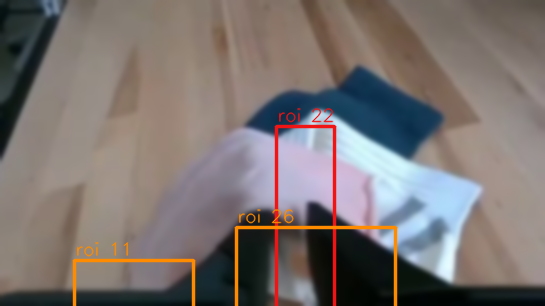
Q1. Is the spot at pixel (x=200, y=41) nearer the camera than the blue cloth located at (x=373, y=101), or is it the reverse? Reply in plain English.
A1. Of the spot at pixel (x=200, y=41) and the blue cloth located at (x=373, y=101), the one in front from the camera's view is the blue cloth located at (x=373, y=101).

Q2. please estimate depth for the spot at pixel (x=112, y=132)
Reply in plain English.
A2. The range from the camera to the spot at pixel (x=112, y=132) is 12.4 in.

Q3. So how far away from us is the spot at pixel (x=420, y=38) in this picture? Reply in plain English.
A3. The camera is separated from the spot at pixel (x=420, y=38) by 12.5 in.

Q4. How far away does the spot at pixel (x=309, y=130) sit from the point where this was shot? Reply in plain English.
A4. The distance from the camera to the spot at pixel (x=309, y=130) is 8.3 in.

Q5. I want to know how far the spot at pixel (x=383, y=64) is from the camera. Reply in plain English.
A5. Measured from the camera, the spot at pixel (x=383, y=64) is 11.9 in away.

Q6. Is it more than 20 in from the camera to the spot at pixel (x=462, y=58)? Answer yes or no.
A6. no

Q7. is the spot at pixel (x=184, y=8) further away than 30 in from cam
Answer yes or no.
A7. no

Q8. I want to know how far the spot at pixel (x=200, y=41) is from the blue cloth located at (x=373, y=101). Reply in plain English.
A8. Straight-line distance, the spot at pixel (x=200, y=41) to the blue cloth located at (x=373, y=101): 8.6 in.

